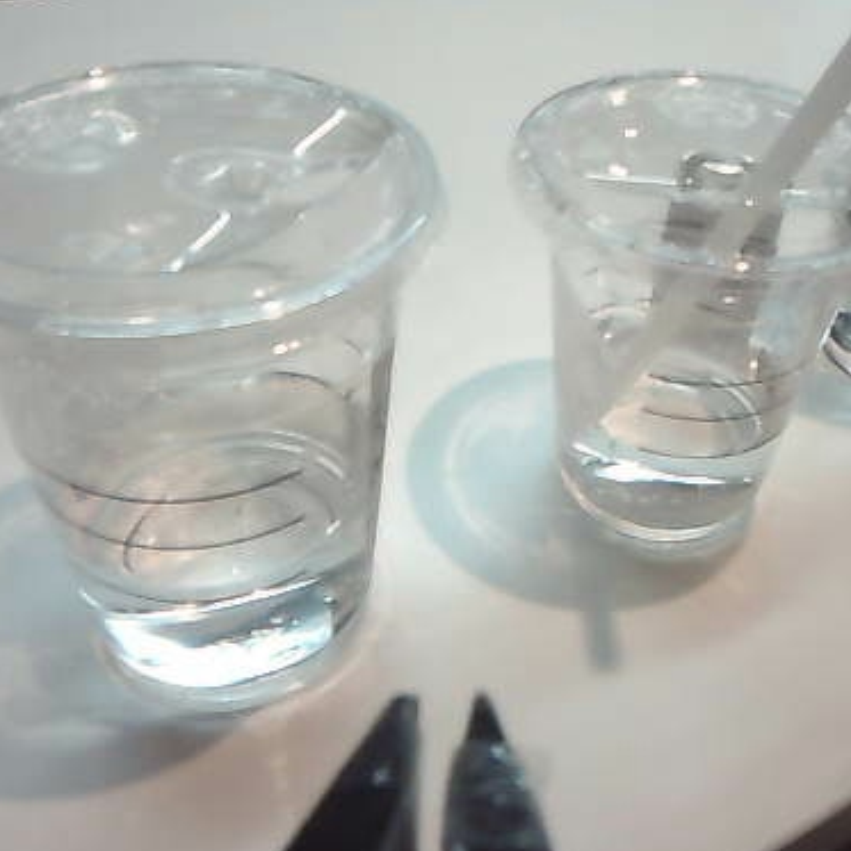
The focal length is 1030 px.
length of the cup @ (x=167, y=252): 12.8 centimetres
the cup @ (x=167, y=252) - width: 8.4 centimetres
the cup @ (x=167, y=252) observed depth: 17.7 centimetres
